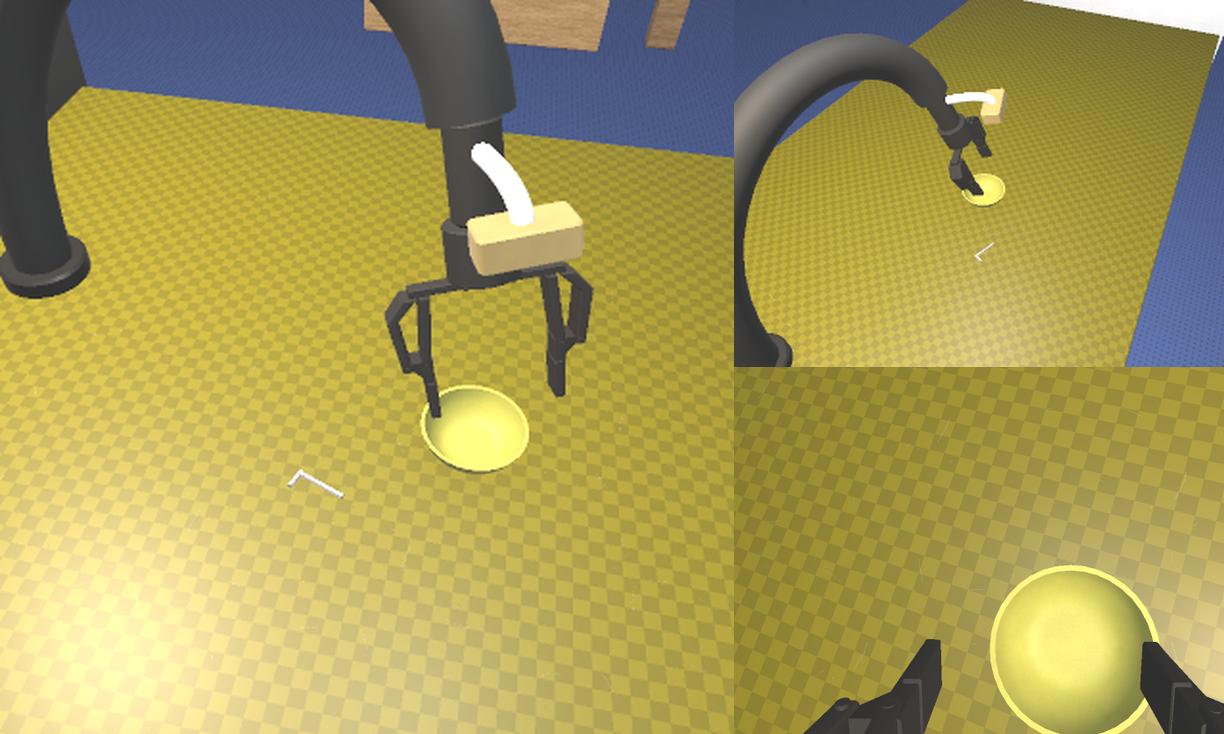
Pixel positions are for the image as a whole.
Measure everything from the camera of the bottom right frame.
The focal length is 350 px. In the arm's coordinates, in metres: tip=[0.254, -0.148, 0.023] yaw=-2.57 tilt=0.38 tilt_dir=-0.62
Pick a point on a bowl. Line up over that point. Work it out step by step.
Bowl: pixel (1071, 651)
Spot straight below the gripper: (1048, 647)
Gap right in the picture ≈ 0.014 m
Gap up in the picture ≈ -0.002 m
Picture right, in the arm's axes = (cos(yaw), sin(yaw)) = (cos(-2.57), sin(-2.57)) = (-0.841, -0.541)
Picture up, in the arm's axes = (-sin(yaw), cos(yaw)) = (0.541, -0.841)
Move = gap right · picture right + gap up · picture up = 0.014 · (-0.841, -0.541) + (-0.002) · (0.541, -0.841) = (-0.013, -0.006) m
Goal = tip + move = (0.254, -0.148) + (-0.013, -0.006) = (0.241, -0.154) m
Length of the move = √((-0.013)² + (-0.006)²) = 0.014 m
Lined up already (within 0.02 m)? 0.014 < 0.02, so yes
